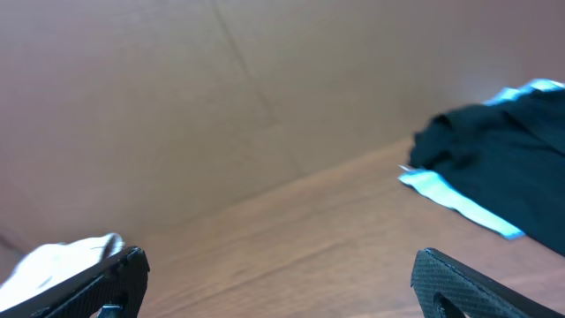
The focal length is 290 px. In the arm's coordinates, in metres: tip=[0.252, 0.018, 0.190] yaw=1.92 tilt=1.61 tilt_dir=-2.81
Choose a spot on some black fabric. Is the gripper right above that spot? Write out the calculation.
Black fabric: at (493, 147)
Spot straight below the gripper: below the picture
Error right in the picture: about 0.229 m
Error up in the picture: about 0.287 m
Picture right, in the arm's axes = (cos(yaw), sin(yaw)) = (cos(1.92), sin(1.92)) = (-0.342, 0.940)
Picture up, in the arm's axes = (-sin(yaw), cos(yaw)) = (-0.940, -0.342)
Move = error right * picture right + error up * picture up = 0.229 * (-0.342, 0.940) + 0.287 * (-0.940, -0.342) = (-0.348, 0.117) m
New position = tip + move = (0.252, 0.018) + (-0.348, 0.117) = (-0.096, 0.135) m
Distance to move = sqrt((-0.348)^2 + 0.117^2) = 0.367 m
Lined up (within 0.02 m)? 0.367 >= 0.02, so no
